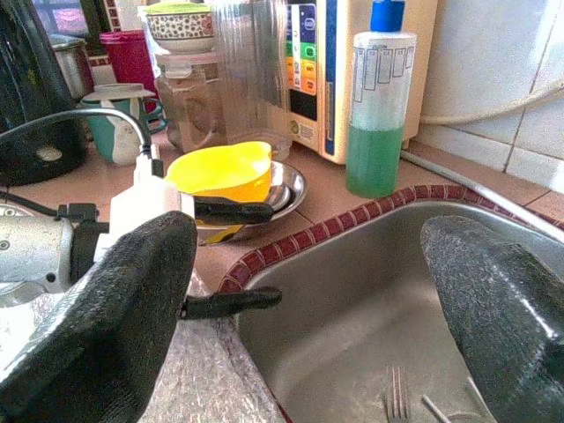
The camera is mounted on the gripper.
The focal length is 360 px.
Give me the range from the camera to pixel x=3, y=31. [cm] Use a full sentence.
Pixel x=3, y=31 is at a depth of 39.6 centimeters.
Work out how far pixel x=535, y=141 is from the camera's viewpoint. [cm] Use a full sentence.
Looking through the camera, pixel x=535, y=141 is about 40.4 centimeters away.
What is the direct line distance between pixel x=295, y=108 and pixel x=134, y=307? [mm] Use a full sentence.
The estimated distance from pixel x=134, y=307 to pixel x=295, y=108 is 447 millimeters.
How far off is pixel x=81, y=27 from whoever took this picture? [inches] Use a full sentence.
Pixel x=81, y=27 sits 32.6 inches from the camera.
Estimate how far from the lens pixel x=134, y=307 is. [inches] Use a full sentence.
Pixel x=134, y=307 sits 2.5 inches from the camera.
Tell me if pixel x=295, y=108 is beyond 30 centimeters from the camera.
Yes.
